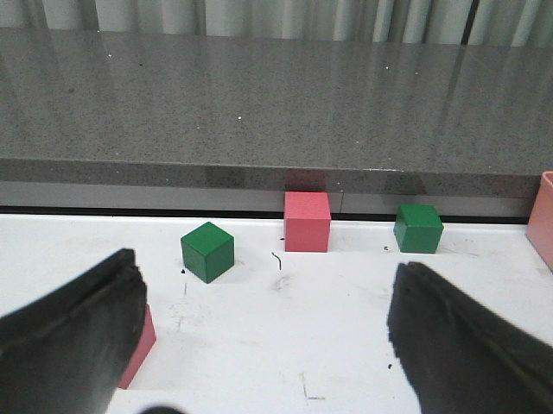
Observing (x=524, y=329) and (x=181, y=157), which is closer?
(x=524, y=329)

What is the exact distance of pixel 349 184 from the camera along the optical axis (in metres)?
0.603

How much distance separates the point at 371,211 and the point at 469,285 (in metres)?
0.164

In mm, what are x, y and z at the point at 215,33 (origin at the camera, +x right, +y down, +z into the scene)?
(-162, -408, 1122)

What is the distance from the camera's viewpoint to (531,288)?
54.2 cm

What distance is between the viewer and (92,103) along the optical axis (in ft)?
2.411

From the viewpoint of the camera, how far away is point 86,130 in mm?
653

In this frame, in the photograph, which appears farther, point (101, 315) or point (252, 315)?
point (252, 315)

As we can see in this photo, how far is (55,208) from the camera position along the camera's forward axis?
0.640 m

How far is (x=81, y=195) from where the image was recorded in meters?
0.623

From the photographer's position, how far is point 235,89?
81.1 centimetres

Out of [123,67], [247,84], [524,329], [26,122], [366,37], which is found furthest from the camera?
[366,37]

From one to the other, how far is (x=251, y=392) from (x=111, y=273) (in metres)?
0.370

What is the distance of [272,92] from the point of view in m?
0.805

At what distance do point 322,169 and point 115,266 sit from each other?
503 millimetres

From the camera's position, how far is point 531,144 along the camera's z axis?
661 mm

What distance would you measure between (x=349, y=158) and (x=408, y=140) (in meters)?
0.116

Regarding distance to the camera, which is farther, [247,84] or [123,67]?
[123,67]

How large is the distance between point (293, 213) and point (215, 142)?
0.173 m

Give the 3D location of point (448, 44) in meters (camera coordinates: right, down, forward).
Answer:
(0.444, -0.373, 1.110)

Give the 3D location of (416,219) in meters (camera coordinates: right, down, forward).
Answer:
(0.187, 0.043, 0.572)

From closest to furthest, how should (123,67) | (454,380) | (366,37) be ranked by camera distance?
(454,380)
(123,67)
(366,37)

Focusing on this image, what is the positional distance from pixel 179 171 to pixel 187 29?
0.669 metres
